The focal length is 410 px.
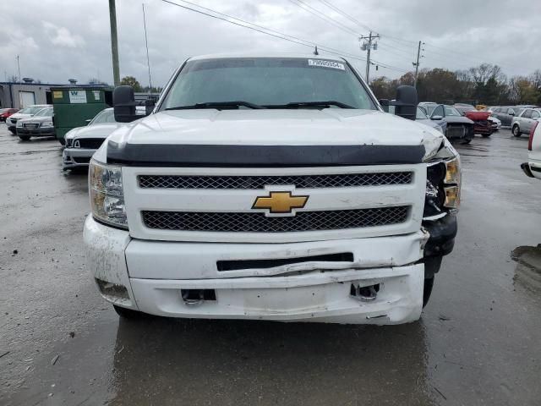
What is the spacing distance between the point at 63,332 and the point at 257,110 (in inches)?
80.8

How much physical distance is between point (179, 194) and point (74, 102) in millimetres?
14981

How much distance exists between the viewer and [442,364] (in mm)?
2498

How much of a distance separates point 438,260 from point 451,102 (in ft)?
164

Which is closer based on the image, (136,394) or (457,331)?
(136,394)

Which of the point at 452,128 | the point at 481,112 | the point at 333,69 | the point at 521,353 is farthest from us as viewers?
the point at 481,112

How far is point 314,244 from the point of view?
2090mm

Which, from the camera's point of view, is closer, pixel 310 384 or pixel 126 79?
pixel 310 384

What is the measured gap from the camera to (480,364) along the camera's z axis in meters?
2.48

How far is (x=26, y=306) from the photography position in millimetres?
3213

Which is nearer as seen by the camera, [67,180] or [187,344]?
[187,344]

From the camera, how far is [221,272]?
2.04 metres

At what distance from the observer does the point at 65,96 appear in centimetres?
1491

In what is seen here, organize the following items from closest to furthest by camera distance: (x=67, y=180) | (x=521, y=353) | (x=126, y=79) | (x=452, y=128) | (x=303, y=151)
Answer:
1. (x=303, y=151)
2. (x=521, y=353)
3. (x=67, y=180)
4. (x=452, y=128)
5. (x=126, y=79)

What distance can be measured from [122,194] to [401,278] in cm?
153

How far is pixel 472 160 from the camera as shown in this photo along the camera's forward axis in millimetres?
12633

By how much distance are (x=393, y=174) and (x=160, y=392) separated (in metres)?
1.72

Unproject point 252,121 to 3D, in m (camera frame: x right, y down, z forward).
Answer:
(-0.11, -0.47, 2.39)

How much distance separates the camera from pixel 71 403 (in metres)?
2.17

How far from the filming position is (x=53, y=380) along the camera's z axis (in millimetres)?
2350

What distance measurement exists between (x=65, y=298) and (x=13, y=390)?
114cm

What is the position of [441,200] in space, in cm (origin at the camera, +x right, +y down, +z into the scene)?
(100, -2, 241)

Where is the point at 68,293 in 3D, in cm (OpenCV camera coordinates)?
(-169, 75, 345)
